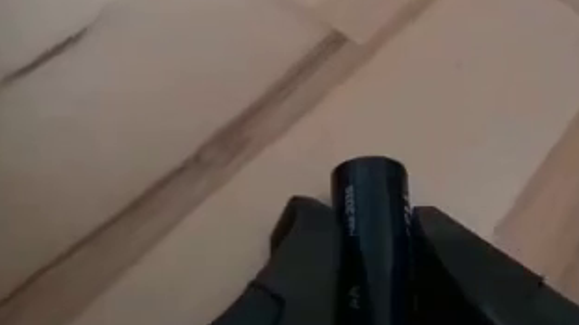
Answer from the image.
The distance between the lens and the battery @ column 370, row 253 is 9.0 cm.
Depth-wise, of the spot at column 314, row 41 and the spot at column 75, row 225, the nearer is the spot at column 75, row 225.
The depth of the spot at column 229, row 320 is 6.7 cm.
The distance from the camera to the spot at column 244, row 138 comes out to 11.8 cm.
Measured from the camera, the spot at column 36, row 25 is 12.5 cm away.
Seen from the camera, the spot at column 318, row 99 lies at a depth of 12.4 cm.
